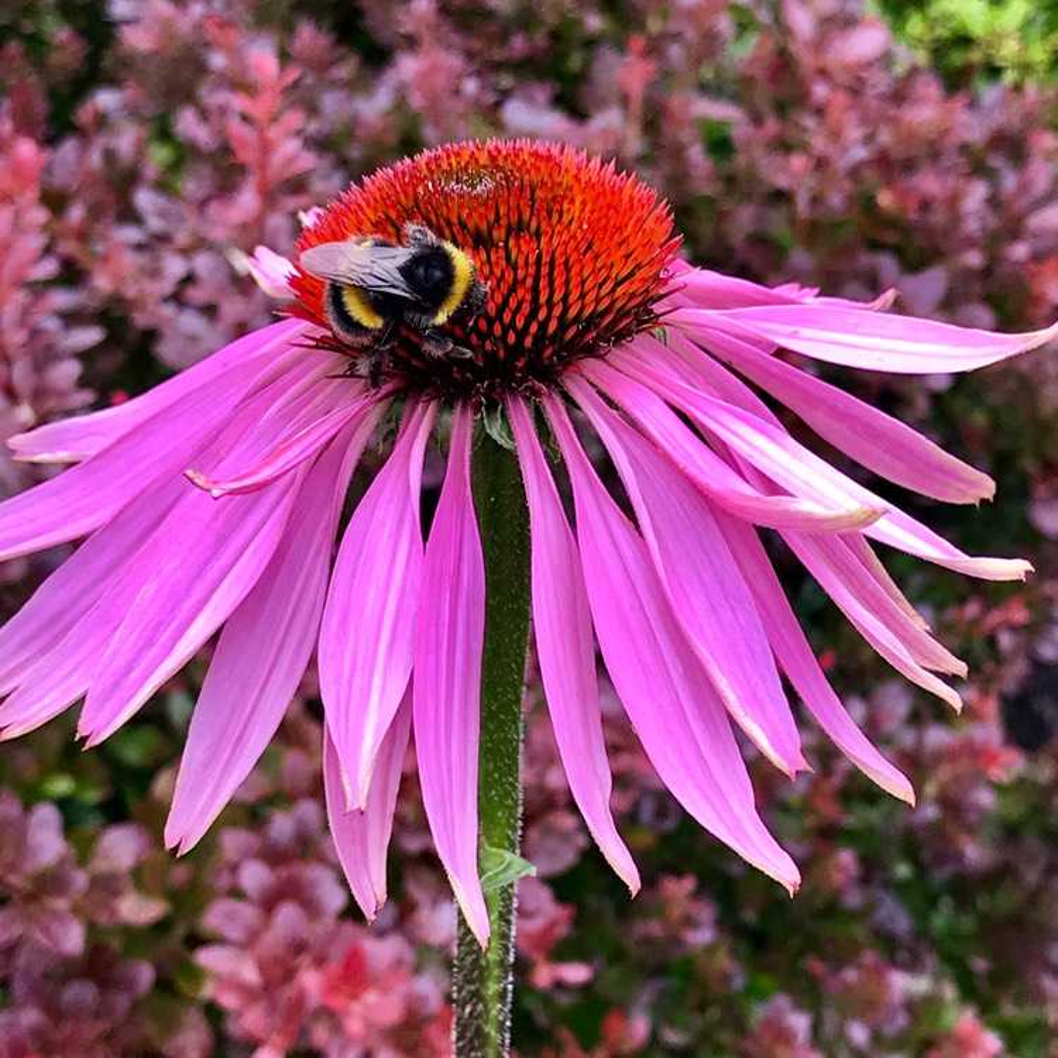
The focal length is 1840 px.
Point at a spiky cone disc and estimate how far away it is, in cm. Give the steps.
Position in the image: (524, 256)
Edge pixels: (298, 250), (667, 264)
Size in the image = √((667 - 298)² + (264 - 250)²) = 369 px
Real size ≈ 3.6 cm
Depth = focal length × real size / size in the image = 1840 × 3.6 / 369 = 18.0 cm
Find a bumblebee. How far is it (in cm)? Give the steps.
Position in the image: (395, 291)
Edge pixels: (302, 267), (485, 294)
Size in the image = √((485 - 302)² + (294 - 267)²) = 185 px
Real size ≈ 1.7 cm
Depth = focal length × real size / size in the image = 1840 × 1.7 / 185 = 16.9 cm
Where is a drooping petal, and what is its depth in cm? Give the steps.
Position in the image: (454, 680)
Edge pixels: (454, 414), (480, 943)
Size in the image = √((480 - 454)² + (943 - 414)²) = 530 px
Real size ≈ 4.4 cm
Depth = focal length × real size / size in the image = 1840 × 4.4 / 530 = 15.3 cm
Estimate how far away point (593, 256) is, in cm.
18.0
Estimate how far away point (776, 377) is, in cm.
18.1
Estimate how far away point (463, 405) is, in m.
0.170
